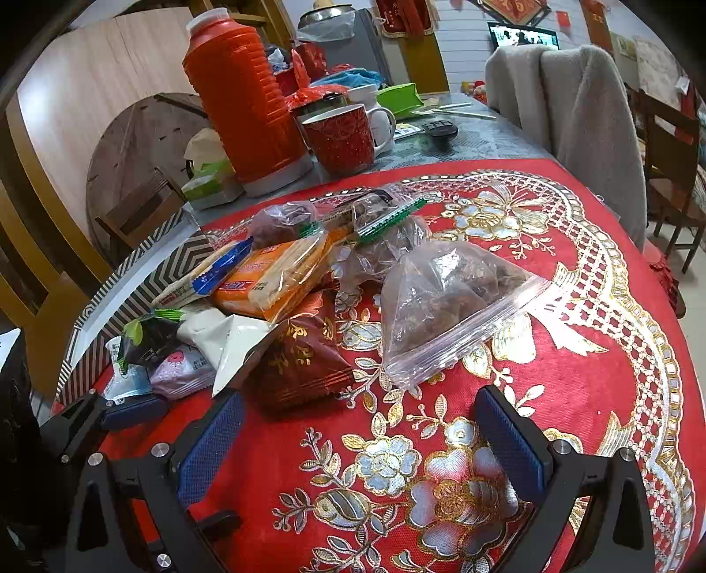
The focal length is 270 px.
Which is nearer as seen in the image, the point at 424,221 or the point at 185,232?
the point at 424,221

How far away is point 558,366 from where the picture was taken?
0.352ft

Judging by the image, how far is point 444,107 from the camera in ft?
1.71

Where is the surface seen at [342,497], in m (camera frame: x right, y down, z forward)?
(-0.006, 0.083, 0.102)

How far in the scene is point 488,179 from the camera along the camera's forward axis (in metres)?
0.23

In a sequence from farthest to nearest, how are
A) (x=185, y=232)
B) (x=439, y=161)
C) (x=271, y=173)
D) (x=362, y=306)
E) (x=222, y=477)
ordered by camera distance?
(x=185, y=232)
(x=271, y=173)
(x=439, y=161)
(x=362, y=306)
(x=222, y=477)

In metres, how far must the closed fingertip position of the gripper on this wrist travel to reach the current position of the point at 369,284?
0.08

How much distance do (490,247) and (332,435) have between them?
159mm

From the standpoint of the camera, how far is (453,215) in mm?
207

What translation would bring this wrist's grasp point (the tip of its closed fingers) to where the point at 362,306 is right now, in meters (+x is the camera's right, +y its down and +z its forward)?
(0.004, -0.041, 0.043)

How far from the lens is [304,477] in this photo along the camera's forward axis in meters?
0.11

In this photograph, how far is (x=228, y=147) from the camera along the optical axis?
342 millimetres

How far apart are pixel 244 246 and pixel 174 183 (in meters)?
1.08

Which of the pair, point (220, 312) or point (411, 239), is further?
point (220, 312)

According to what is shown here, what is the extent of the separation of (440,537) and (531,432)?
0.06 meters

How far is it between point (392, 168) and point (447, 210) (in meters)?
0.15

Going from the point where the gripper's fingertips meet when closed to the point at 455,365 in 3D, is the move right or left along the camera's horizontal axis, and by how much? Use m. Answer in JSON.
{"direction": "right", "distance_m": 0.049}

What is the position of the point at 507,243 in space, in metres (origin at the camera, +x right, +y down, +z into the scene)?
(0.110, -0.050, 0.170)

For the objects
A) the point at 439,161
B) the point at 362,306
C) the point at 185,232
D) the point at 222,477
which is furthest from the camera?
the point at 185,232

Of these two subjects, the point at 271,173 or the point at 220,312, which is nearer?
the point at 220,312

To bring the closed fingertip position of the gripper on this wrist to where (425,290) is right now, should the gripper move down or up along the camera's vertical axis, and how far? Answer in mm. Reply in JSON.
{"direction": "up", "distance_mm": 47}

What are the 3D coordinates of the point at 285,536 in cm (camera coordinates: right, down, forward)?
(-3.3, 10.6, 9.3)

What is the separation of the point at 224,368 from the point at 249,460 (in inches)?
2.25

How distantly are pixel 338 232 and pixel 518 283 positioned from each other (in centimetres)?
10.6

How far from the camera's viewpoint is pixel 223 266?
0.19m

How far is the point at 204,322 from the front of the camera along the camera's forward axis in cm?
16.2

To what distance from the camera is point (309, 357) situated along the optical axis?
0.13m
